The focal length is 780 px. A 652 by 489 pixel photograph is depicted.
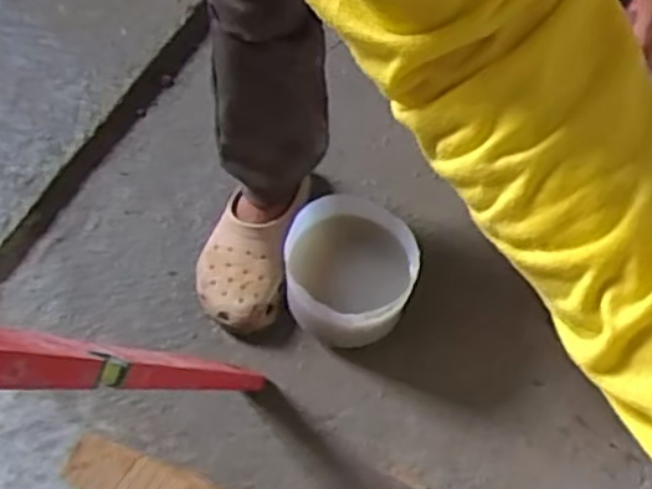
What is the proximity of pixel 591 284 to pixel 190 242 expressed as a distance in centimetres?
79.9

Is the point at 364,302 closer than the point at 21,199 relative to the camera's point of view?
Yes

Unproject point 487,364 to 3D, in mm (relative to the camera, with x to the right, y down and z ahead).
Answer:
(203, 150, 983)

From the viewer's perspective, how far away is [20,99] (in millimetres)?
1150

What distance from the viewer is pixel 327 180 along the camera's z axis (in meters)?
1.057

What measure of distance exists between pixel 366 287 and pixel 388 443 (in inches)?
7.72

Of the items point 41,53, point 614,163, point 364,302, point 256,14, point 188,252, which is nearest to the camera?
point 614,163

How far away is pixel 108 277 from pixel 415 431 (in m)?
0.444

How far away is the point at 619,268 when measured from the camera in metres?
0.299

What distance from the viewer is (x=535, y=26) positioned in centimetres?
31.9

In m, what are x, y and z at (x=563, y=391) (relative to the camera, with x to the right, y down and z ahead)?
(0.295, 0.183, 0.976)

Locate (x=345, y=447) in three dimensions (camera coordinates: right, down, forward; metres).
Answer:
(0.024, 0.243, 0.933)

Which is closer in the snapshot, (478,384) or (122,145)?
(478,384)

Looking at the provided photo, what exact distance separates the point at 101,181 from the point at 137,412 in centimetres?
33.5

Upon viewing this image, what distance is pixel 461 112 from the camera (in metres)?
0.313

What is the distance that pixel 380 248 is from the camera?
911 millimetres

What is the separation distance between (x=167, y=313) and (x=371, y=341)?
265 mm

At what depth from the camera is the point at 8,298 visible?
0.995m

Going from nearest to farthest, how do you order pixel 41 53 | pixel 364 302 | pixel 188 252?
pixel 364 302, pixel 188 252, pixel 41 53

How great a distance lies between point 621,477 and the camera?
36.85 inches

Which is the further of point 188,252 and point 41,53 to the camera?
point 41,53

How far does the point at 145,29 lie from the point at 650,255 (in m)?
1.077

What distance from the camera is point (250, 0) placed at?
641mm
